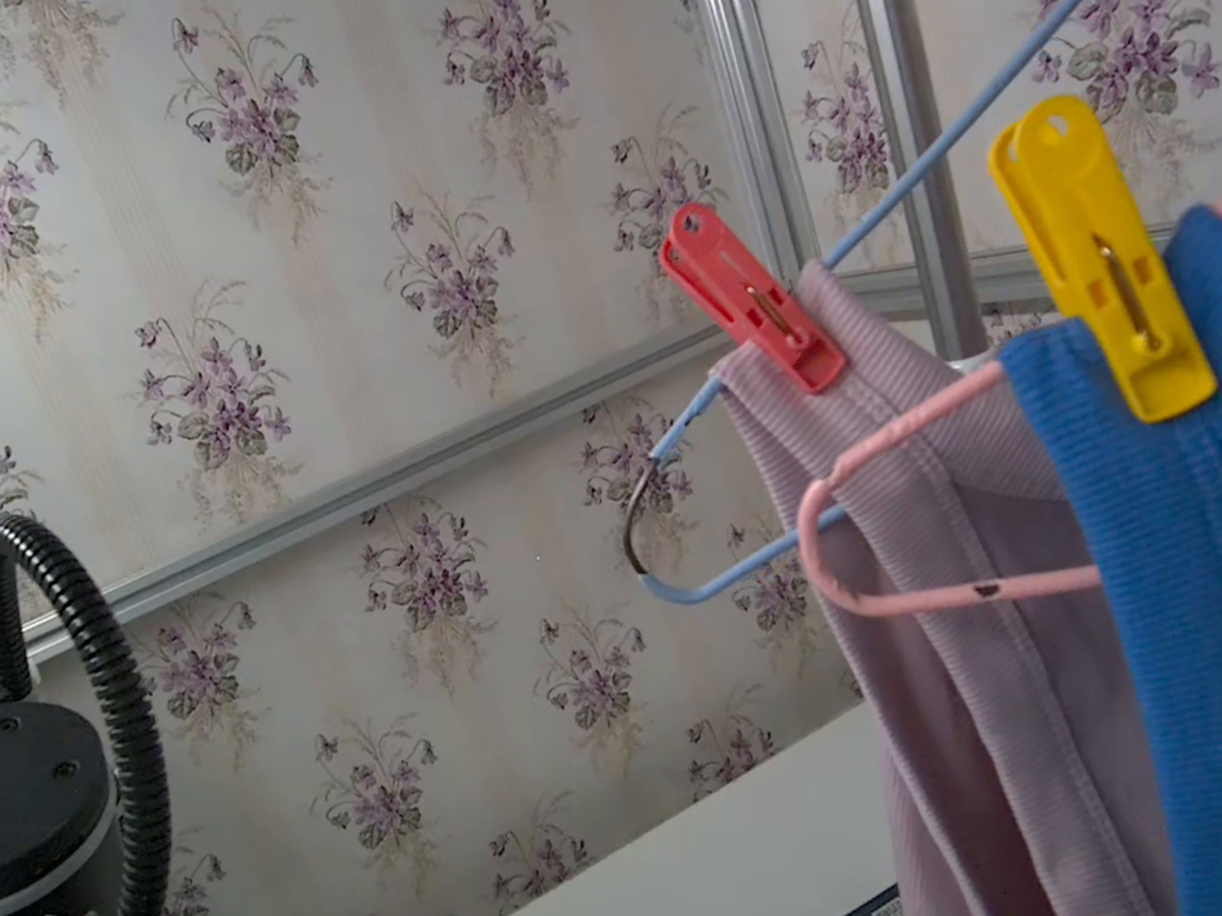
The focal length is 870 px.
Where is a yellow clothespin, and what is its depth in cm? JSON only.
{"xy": [1051, 158], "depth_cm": 15.0}
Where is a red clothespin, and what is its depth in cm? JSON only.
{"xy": [707, 261], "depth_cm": 21.9}
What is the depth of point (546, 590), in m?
0.850
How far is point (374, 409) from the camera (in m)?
0.780
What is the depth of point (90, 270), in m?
0.696
